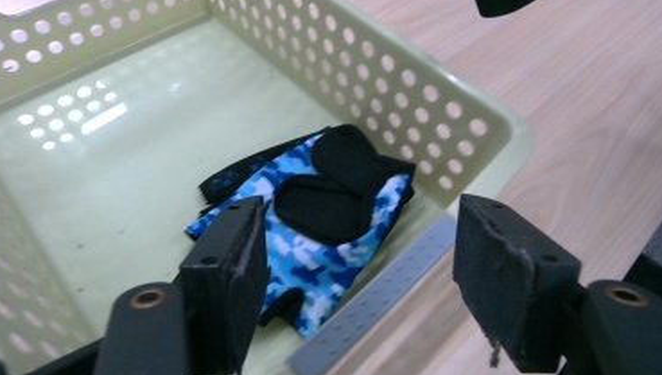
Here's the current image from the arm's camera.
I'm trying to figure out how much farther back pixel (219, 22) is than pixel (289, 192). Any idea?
It's 105 mm deeper.
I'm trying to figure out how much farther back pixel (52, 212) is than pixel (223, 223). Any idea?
It's 145 mm deeper.
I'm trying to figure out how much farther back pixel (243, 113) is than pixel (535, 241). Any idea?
It's 205 mm deeper.
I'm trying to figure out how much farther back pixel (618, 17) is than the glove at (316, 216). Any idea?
It's 150 mm deeper.
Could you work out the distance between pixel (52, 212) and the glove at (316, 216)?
It comes to 160 mm.
